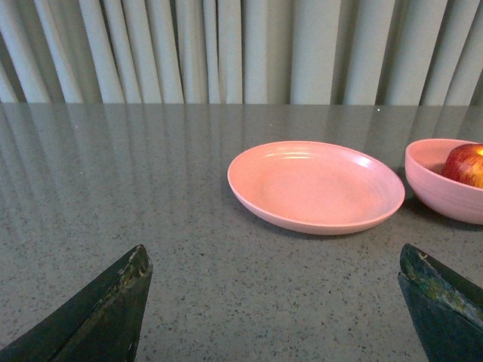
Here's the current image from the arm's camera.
Question: After going 3 inches forward, am I still short of the bowl near (445, 199)?
Answer: yes

Question: Would the hand remain short of the plate near (317, 185) following a 5.4 inches forward move along its axis?
Answer: yes

Question: Which direction, left or right, aligns the end effector with the bowl near (445, 199)?
Answer: right

Question: Could you work out how far sideways the hand has to go to line up with the plate near (317, 185) in inches? Count left as positive.
Answer: -3

